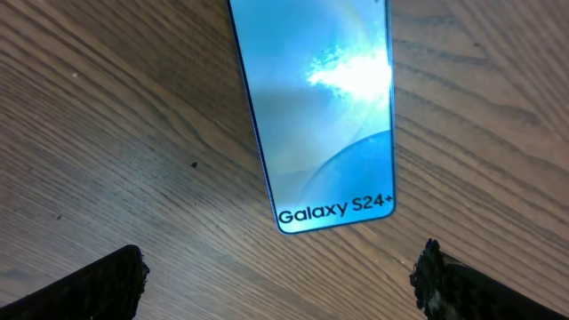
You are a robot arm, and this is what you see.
1. In its own camera frame, must the tool tip rise or drop to point straight at the phone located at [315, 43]?
up
2. What depth does the camera see the phone at? (Unit: inches) Digits only.
5.6
3. what sideways move puts the gripper in line with the phone? (Unit: inches) Digits only. Use signs: + is right.
0.6
